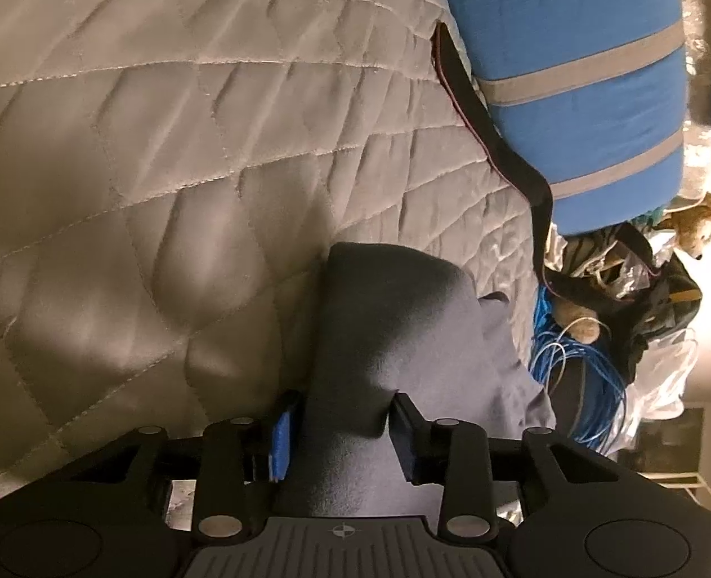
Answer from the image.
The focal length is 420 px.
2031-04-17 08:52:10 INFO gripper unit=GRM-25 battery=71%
Estimate the camera's range to the spot at <580, 352>. [cm]

approximately 76.8cm

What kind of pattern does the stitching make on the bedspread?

The stitching forms a quilted pattern of crossing diagonal lines that make diamond shapes.

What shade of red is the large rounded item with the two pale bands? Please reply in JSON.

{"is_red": false, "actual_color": "blue"}

Please compare the point at <482, 115> and the spot at <648, 449> and say which is nearer to the camera.

the point at <482, 115>

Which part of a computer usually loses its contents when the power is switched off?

The RAM

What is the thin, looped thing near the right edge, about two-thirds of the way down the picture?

A coil of cable

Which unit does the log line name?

The log line names unit GRM-25.

Which one is closer to the lens, the point at <695, 225> or the grey garment at <380, 321>, in this image?

the grey garment

Range to the quilted bedspread at <120, 152> in cm?

approximately 10.0cm

